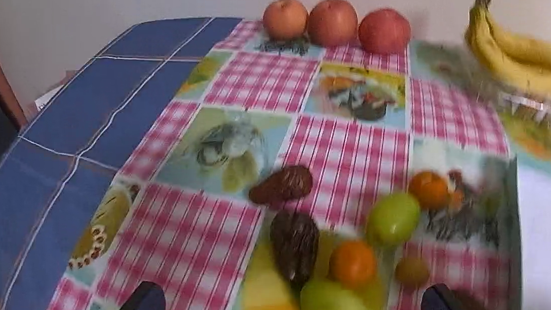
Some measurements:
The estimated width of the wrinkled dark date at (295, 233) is 3.2 centimetres.
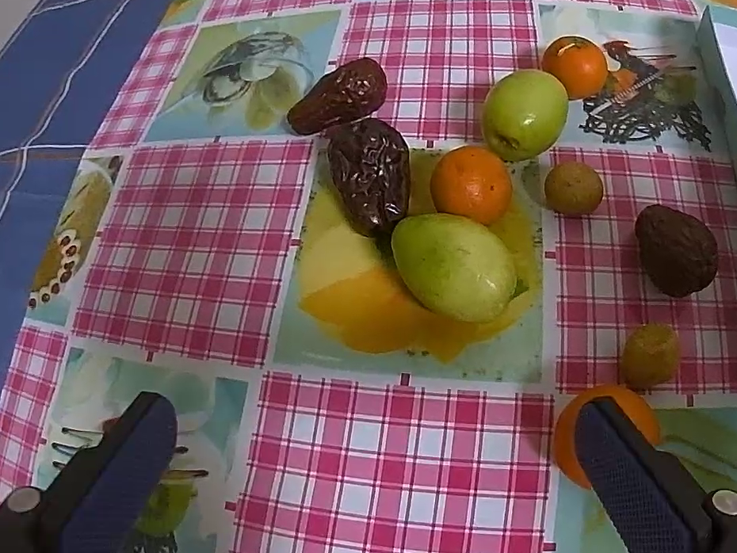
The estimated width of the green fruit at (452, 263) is 3.6 centimetres.
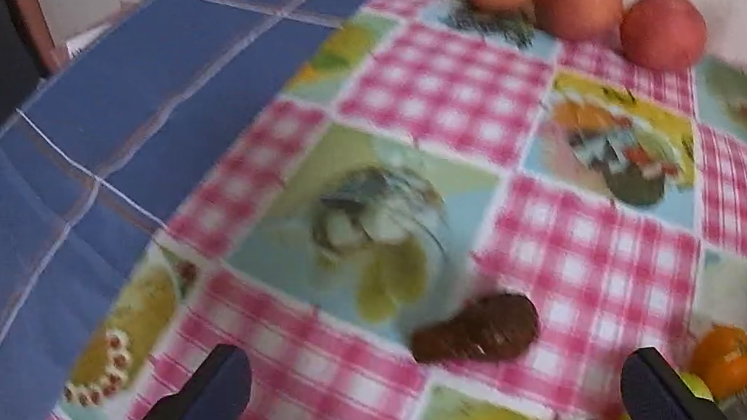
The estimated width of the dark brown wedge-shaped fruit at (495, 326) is 2.5 centimetres.
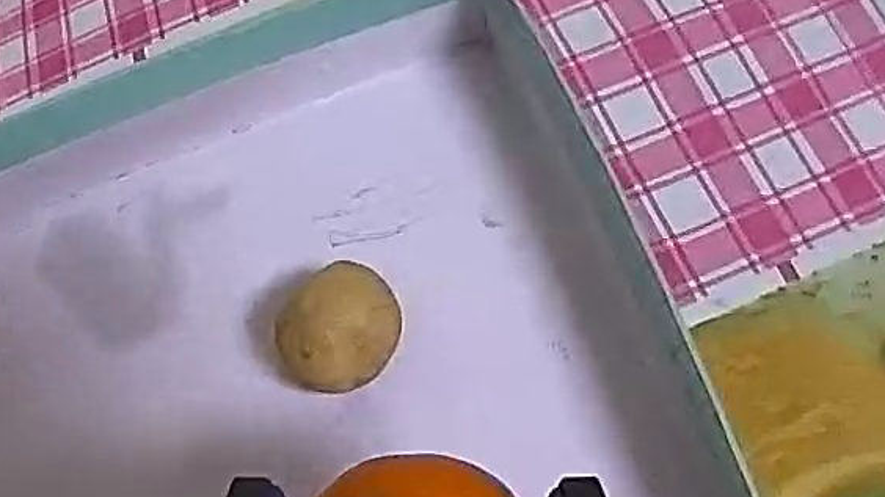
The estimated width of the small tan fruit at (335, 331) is 2.6 centimetres.
